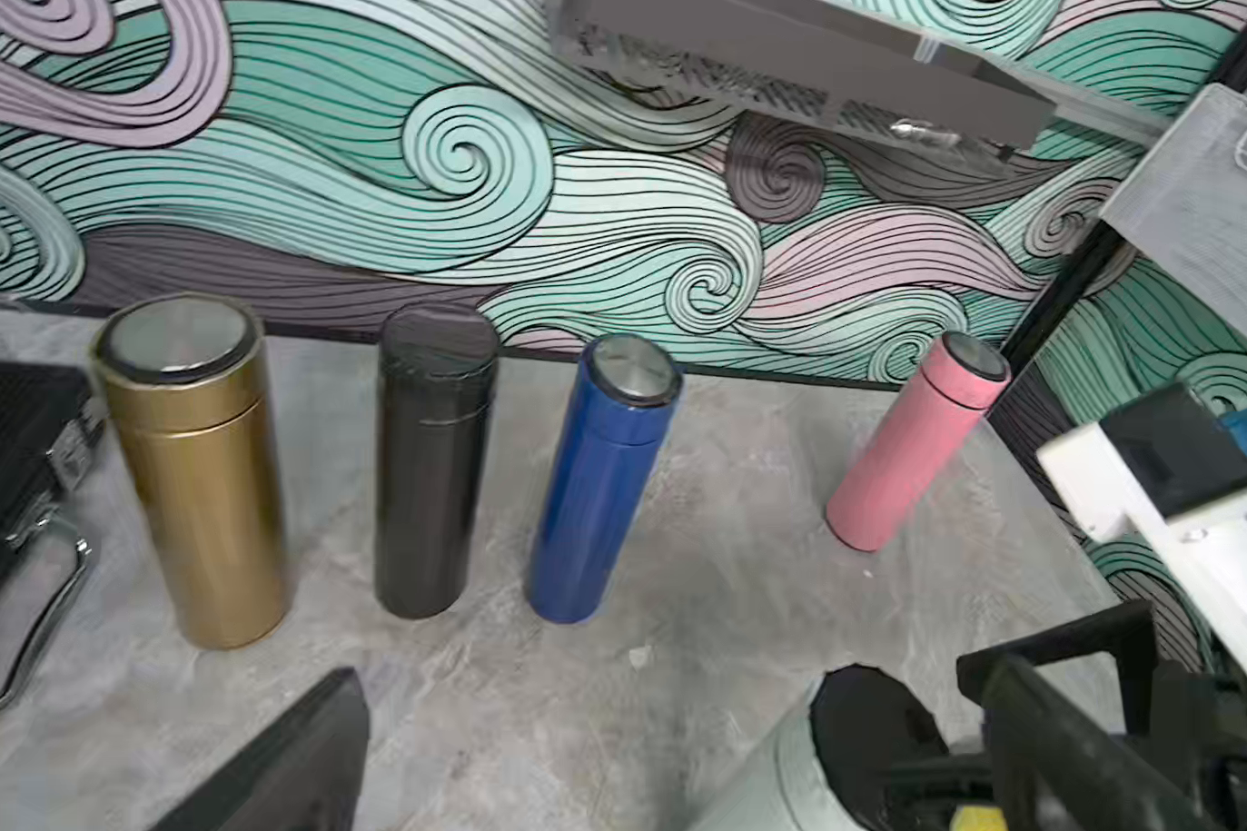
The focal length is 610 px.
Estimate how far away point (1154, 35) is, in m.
0.64
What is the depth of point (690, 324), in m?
0.75
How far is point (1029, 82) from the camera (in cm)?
59.9
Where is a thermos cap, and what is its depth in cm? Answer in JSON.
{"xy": [636, 375], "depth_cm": 35.6}
